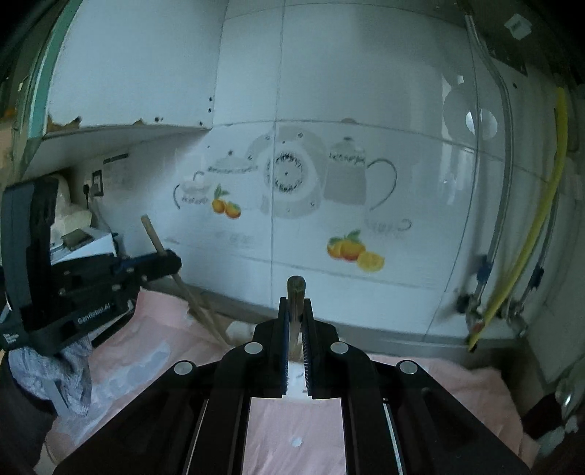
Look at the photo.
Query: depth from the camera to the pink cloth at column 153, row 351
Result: Maybe 43.1 cm.
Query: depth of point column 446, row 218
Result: Maybe 29.5 cm.
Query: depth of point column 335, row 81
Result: Maybe 27.0 cm.
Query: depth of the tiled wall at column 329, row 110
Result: Maybe 29.2 cm.
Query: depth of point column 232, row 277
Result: Maybe 46.7 cm.
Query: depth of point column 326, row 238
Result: Maybe 37.2 cm.
